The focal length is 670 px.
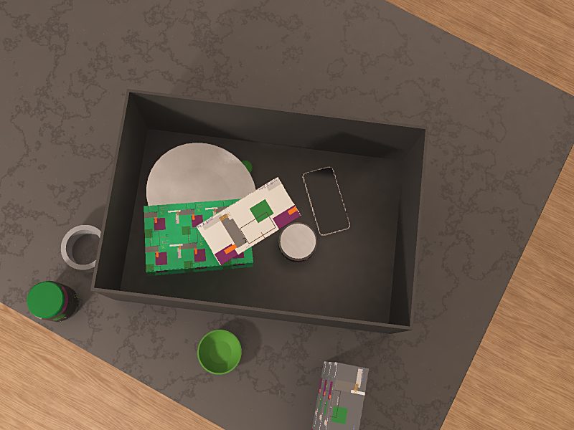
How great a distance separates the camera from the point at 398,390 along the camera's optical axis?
142.4 centimetres

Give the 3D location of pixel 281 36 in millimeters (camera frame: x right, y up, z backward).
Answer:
(-13, 426, -1586)

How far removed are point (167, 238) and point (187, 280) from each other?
159 mm

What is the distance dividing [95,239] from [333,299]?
541 mm

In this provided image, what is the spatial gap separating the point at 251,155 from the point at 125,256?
14.14 inches

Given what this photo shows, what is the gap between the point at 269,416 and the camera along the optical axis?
1404 mm

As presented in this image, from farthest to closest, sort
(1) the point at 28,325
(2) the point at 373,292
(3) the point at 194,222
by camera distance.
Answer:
(1) the point at 28,325, (2) the point at 373,292, (3) the point at 194,222

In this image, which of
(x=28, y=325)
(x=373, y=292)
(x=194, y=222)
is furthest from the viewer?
(x=28, y=325)

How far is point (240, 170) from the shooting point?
147.7 centimetres

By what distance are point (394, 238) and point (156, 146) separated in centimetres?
57.7

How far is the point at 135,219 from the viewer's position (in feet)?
4.849

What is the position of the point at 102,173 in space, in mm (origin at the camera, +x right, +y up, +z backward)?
(-414, 93, -1500)

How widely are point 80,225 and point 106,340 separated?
0.252 metres

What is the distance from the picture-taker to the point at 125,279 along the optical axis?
144.9cm

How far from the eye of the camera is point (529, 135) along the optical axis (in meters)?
1.556

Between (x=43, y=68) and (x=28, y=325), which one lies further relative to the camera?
(x=28, y=325)

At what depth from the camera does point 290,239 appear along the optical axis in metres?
1.446

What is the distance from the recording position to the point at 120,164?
1309 mm

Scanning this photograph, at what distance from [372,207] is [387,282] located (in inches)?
6.73

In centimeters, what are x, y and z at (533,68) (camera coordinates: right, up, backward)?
(88.8, 52.9, -240.0)

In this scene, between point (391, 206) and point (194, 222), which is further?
point (391, 206)

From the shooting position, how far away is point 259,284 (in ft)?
4.784
